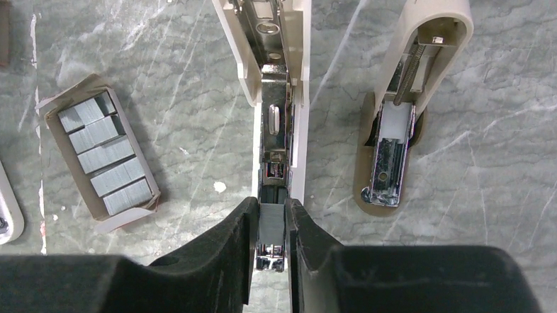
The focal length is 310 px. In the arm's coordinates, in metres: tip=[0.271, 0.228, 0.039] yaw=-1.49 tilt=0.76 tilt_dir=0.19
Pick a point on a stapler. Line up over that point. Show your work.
Stapler: at (435, 26)
Spot straight below the gripper: (272, 205)
Gap right in the image: about 0.061 m
Gap up in the image: about 0.072 m
Image right, in the arm's axes = (cos(yaw), sin(yaw)) = (cos(-1.49), sin(-1.49)) = (0.081, -0.997)
Image up, in the arm's axes = (-sin(yaw), cos(yaw)) = (0.997, 0.081)
Move = gap right * image right + gap up * image up = 0.061 * (0.081, -0.997) + 0.072 * (0.997, 0.081) = (0.077, -0.055) m
Target = tip + move = (0.271, 0.228) + (0.077, -0.055) = (0.348, 0.173) m
Length of the move = sqrt(0.077^2 + (-0.055)^2) = 0.095 m
Lined up to begin with (within 0.02 m)? 0.095 >= 0.02, so no
